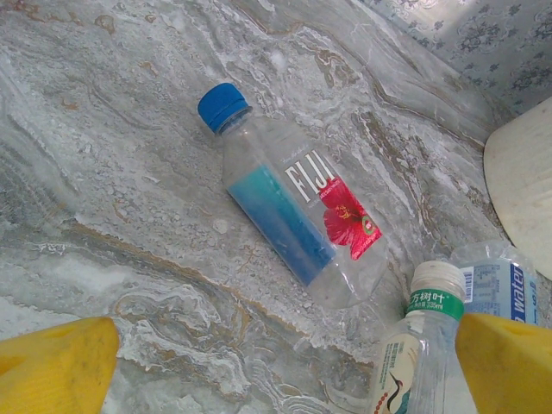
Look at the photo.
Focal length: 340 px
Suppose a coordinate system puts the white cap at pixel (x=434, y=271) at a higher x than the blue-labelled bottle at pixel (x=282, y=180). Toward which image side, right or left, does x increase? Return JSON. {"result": "right"}
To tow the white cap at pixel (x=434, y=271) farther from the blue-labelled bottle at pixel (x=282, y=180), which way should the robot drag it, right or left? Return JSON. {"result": "right"}
